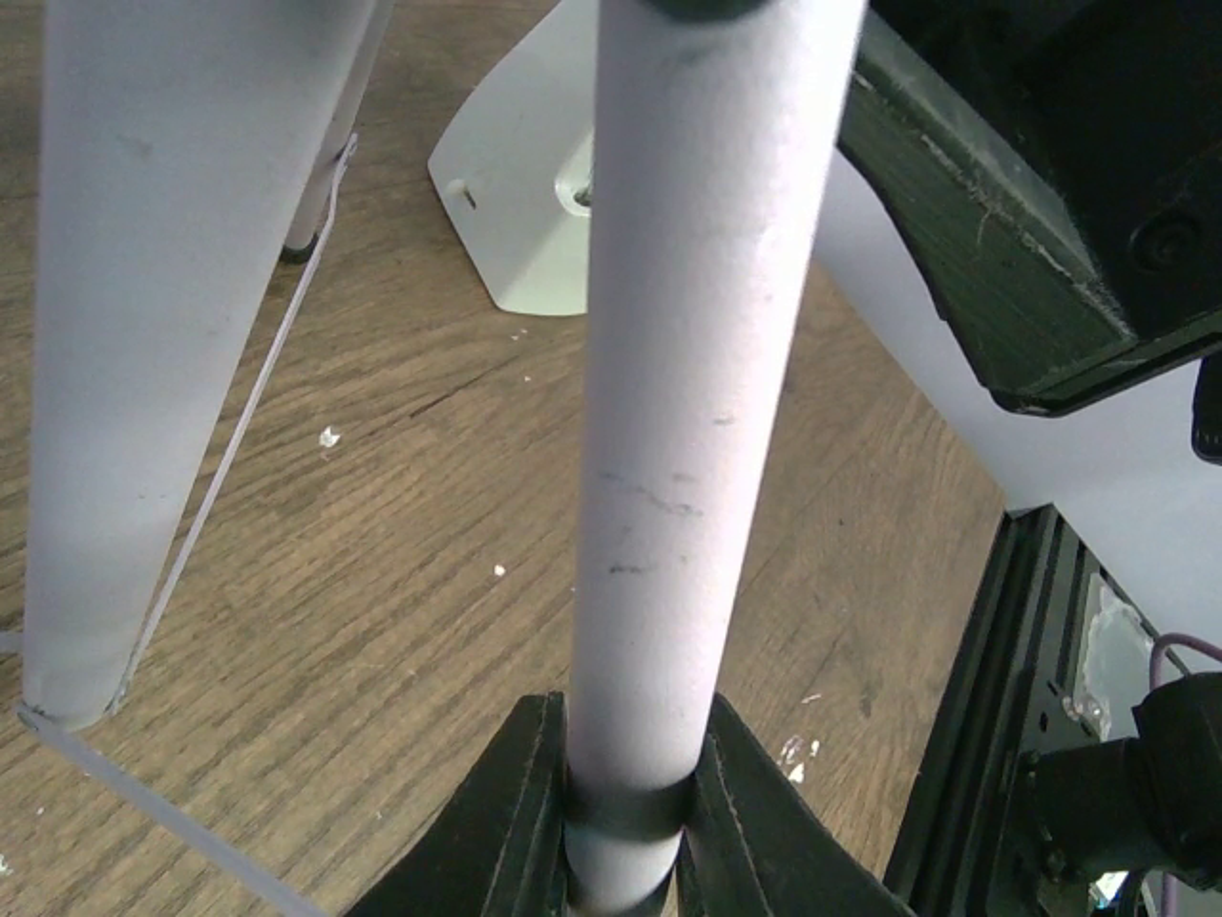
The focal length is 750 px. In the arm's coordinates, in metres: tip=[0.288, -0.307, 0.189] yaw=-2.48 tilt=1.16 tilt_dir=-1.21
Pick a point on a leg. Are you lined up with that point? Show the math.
Leg: at (718, 113)
Where the gripper would land if lowered vertically: (279, 887)
Offset right in the image: about -0.040 m (measured in the arm's xy plane; from this camera angle, the point appears right of the landing spot)
Offset up in the image: about 0.007 m
Image right, in the arm's axes = (cos(yaw), sin(yaw)) = (cos(-2.48), sin(-2.48)) = (-0.789, -0.614)
Image up, in the arm's axes = (-sin(yaw), cos(yaw)) = (0.614, -0.789)
Move = offset right * image right + offset up * image up = -0.040 * (-0.789, -0.614) + 0.007 * (0.614, -0.789) = (0.036, 0.019) m
New position = tip + move = (0.288, -0.307) + (0.036, 0.019) = (0.324, -0.288) m
Length of the move = sqrt(0.036^2 + 0.019^2) = 0.041 m
Lined up (within 0.02 m)? 0.041 >= 0.02, so no
